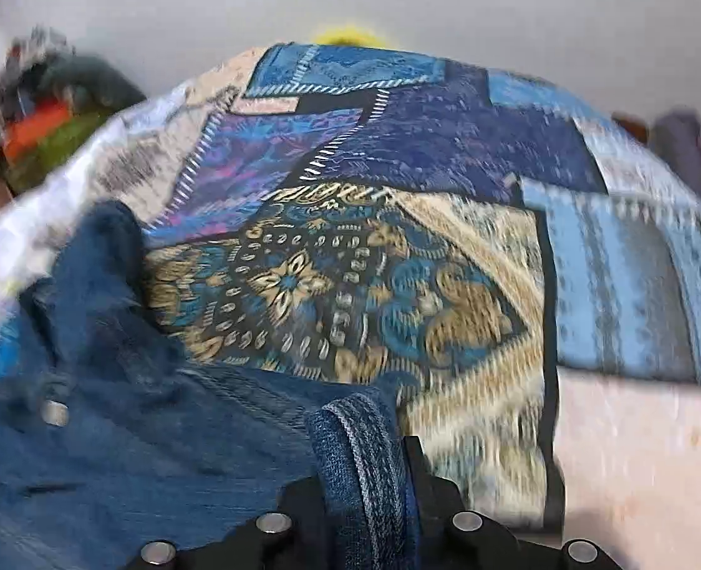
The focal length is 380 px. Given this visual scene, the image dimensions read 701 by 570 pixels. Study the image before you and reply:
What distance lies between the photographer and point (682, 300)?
0.15 metres

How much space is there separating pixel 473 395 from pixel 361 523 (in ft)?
0.25

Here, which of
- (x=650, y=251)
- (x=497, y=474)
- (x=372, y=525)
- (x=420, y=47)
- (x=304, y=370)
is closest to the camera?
(x=372, y=525)

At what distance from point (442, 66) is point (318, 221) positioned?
349 millimetres

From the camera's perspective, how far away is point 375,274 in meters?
0.17

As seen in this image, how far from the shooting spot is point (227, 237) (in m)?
0.21

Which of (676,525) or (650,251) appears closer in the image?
(676,525)

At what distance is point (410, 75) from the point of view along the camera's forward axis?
1.367 feet

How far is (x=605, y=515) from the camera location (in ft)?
0.31

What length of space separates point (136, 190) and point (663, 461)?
1.737ft

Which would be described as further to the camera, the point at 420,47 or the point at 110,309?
the point at 420,47

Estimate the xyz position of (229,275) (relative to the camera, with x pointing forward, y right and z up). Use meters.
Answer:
(0.188, -0.061, 0.006)

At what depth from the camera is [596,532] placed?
90mm

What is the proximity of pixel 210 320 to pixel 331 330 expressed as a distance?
0.06 m

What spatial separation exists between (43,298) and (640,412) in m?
0.35

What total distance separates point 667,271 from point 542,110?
219 mm

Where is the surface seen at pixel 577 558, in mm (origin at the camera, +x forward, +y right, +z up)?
(51, 45, -52)

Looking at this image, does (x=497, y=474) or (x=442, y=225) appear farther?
(x=442, y=225)

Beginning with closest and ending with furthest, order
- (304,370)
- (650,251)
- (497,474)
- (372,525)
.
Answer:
(372,525)
(497,474)
(304,370)
(650,251)

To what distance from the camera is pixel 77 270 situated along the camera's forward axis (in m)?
0.17

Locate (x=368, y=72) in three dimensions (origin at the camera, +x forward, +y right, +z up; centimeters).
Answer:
(44.1, 1.9, 27.7)

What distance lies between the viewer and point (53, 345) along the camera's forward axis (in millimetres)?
193

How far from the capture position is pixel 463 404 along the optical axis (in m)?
0.14
